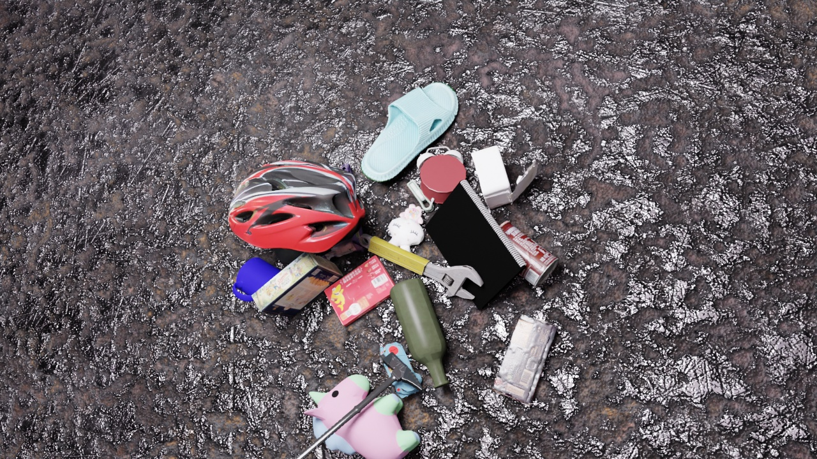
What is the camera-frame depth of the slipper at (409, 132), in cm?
123.1
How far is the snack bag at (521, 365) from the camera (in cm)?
107.5
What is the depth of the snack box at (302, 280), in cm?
117.8
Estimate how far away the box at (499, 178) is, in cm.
113.4
